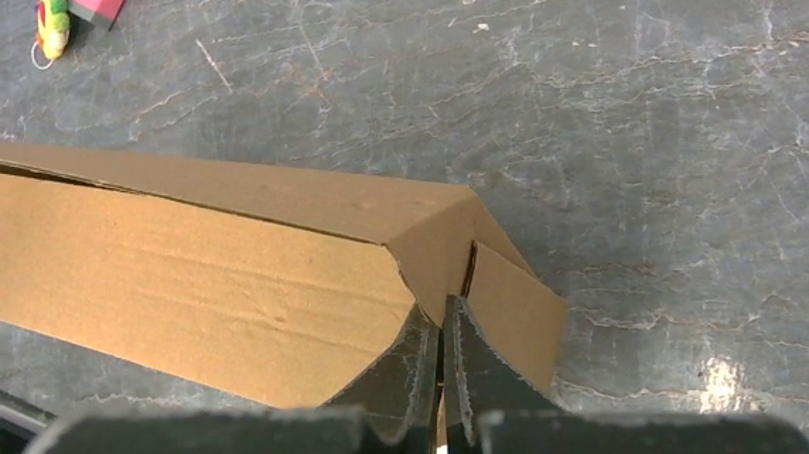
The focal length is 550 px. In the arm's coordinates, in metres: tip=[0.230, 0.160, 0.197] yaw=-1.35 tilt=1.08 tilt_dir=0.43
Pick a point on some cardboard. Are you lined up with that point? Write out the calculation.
Cardboard: pixel (259, 283)
Where the gripper would land if it went straight down: (539, 316)
Error right in the picture ≈ -0.065 m
Error up in the picture ≈ 0.009 m
Picture right, in the arm's axes = (cos(yaw), sin(yaw)) = (cos(-1.35), sin(-1.35)) = (0.219, -0.976)
Picture up, in the arm's axes = (-sin(yaw), cos(yaw)) = (0.976, 0.219)
Move = error right * picture right + error up * picture up = -0.065 * (0.219, -0.976) + 0.009 * (0.976, 0.219) = (-0.005, 0.065) m
Target = tip + move = (0.230, 0.160) + (-0.005, 0.065) = (0.225, 0.225) m
Distance to move = sqrt((-0.005)^2 + 0.065^2) = 0.065 m
Lined up (within 0.02 m)? 0.065 >= 0.02, so no
